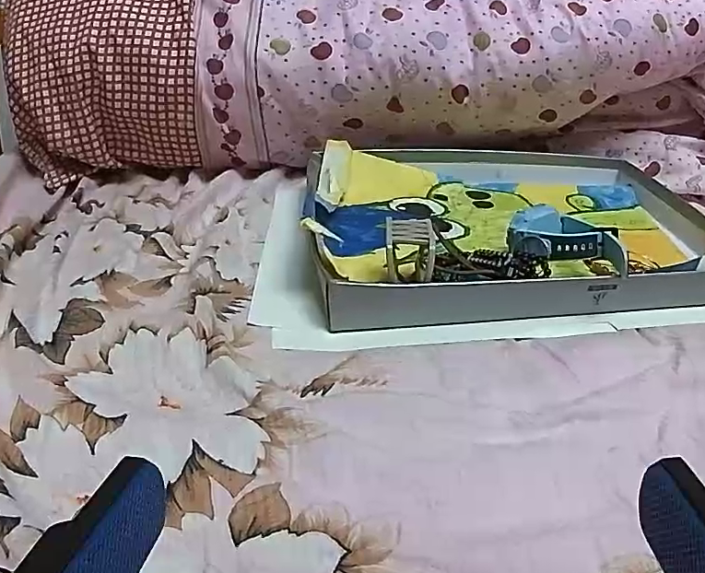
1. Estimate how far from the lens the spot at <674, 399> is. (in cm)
28.8 cm.
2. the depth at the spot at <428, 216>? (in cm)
49.8 cm.
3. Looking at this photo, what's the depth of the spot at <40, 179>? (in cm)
55.7 cm.
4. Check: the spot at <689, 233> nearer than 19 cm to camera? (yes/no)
No.
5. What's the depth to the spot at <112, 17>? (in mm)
483 mm.
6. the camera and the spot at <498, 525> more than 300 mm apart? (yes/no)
No.
